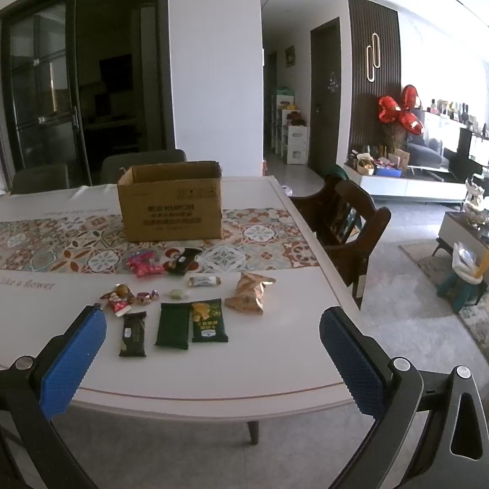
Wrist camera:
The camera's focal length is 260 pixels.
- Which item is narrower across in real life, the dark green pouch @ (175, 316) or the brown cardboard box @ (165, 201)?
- the dark green pouch
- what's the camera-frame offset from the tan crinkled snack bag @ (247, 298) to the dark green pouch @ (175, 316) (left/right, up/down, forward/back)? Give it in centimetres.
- 11.6cm left; 2.9cm down; 0.4cm back
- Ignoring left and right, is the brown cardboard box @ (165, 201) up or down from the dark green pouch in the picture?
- up
